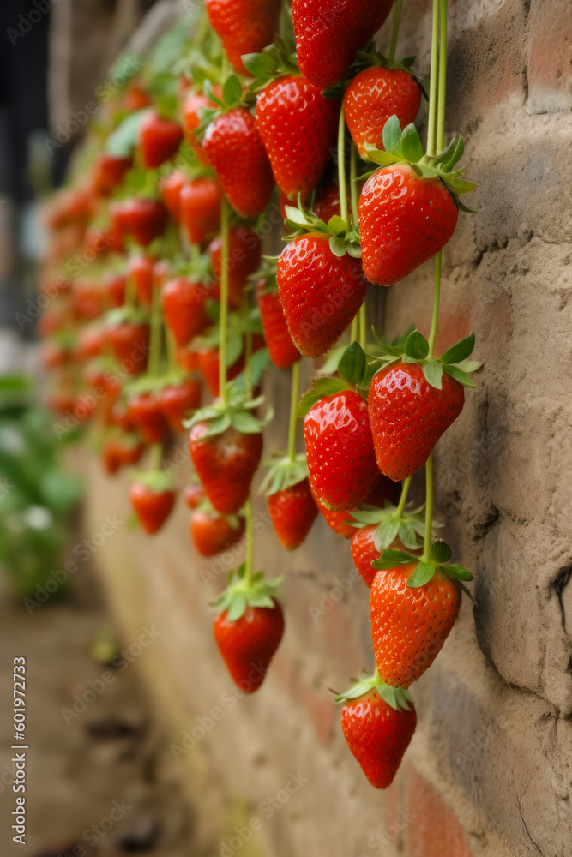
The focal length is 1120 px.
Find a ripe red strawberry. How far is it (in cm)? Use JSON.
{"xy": [297, 132], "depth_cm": 37.9}
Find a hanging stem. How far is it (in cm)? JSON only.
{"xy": [224, 301], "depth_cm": 46.1}
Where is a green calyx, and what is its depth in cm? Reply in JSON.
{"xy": [420, 161], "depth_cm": 33.5}
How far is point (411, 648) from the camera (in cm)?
35.0
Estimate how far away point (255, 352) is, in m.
0.50
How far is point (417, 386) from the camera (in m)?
0.34
